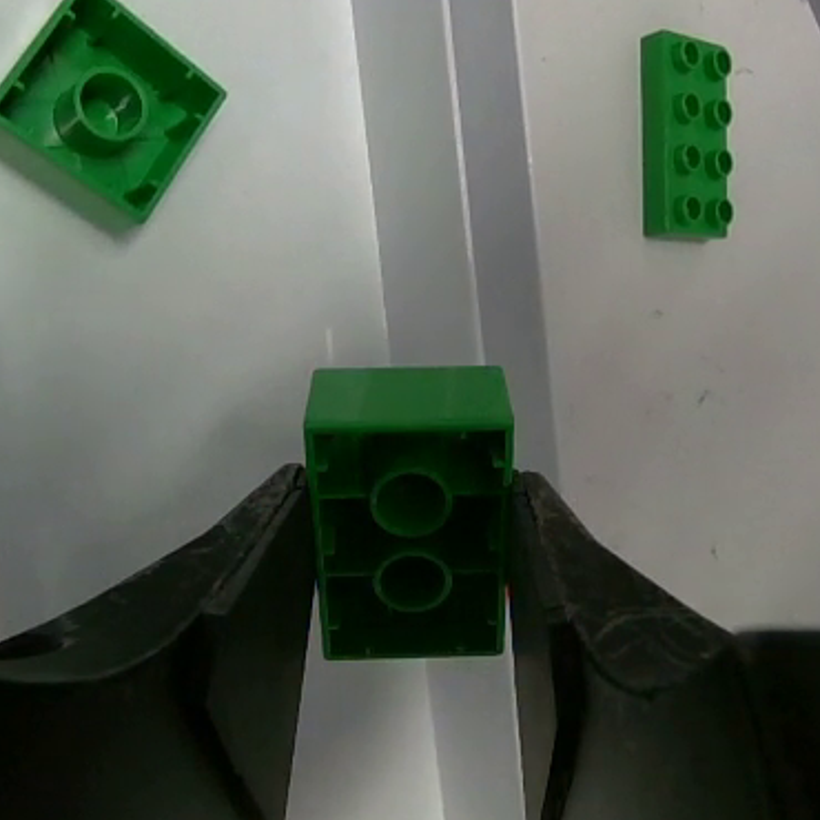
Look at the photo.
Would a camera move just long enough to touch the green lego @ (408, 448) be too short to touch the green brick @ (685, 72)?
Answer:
yes
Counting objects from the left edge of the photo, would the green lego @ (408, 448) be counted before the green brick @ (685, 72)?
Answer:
yes
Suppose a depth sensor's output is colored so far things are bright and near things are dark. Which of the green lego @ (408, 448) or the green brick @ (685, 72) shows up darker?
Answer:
the green lego
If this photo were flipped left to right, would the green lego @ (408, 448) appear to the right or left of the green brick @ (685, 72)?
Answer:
right
